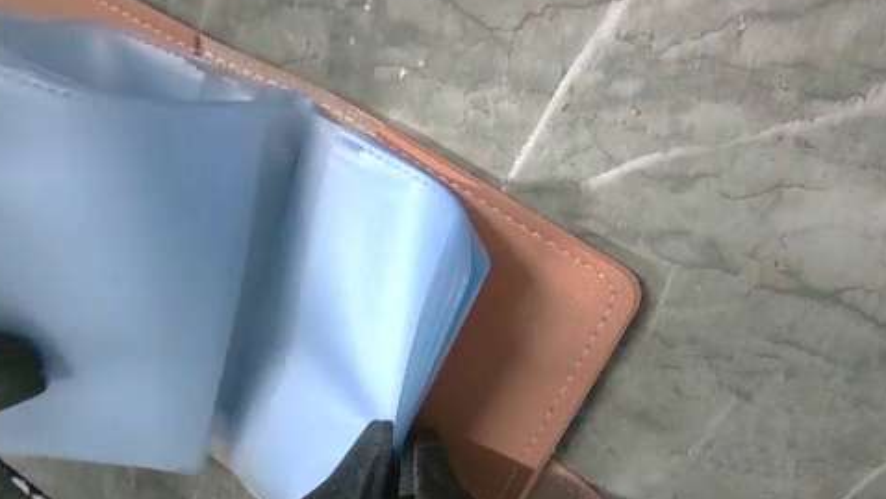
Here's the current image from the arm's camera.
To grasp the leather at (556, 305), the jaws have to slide right.
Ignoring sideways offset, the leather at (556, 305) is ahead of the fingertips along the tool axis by 0.7 centimetres.
